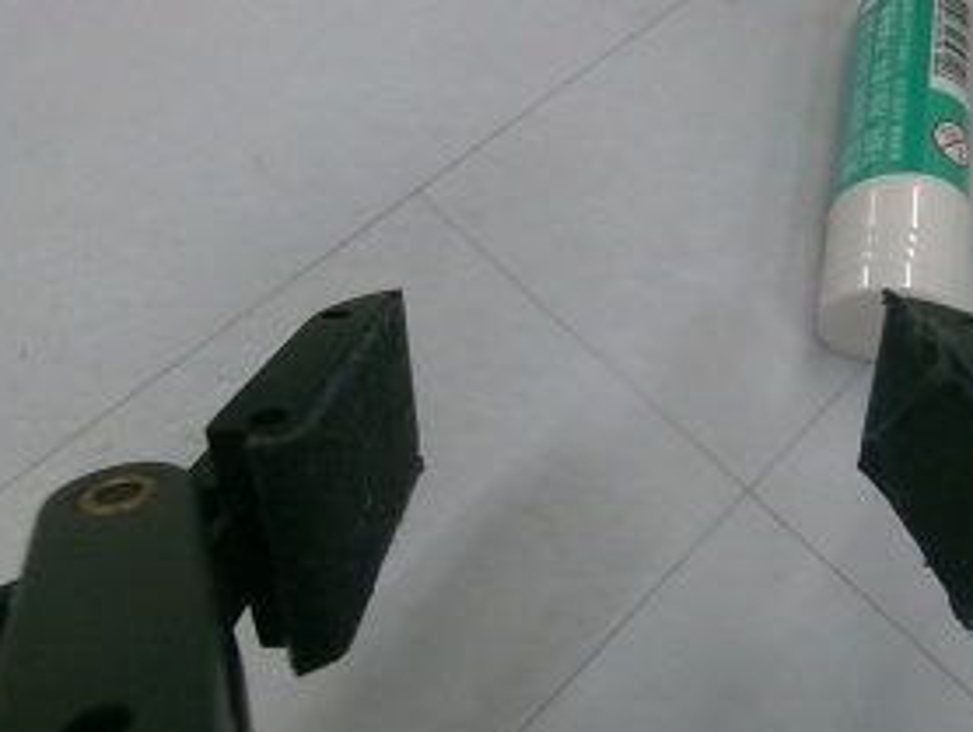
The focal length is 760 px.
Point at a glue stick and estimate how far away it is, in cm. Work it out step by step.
Pixel: (897, 211)
Endpoints: (837, 173), (966, 184)
Apparent size = sqrt((966 - 837)**2 + (184 - 173)**2) = 129 px
Physical size ~ 2.3 cm
Depth = focal length * physical size / apparent size = 760 * 2.3 / 129 = 13.6 cm
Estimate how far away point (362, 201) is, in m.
0.16
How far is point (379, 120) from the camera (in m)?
0.17
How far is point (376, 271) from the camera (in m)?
0.15
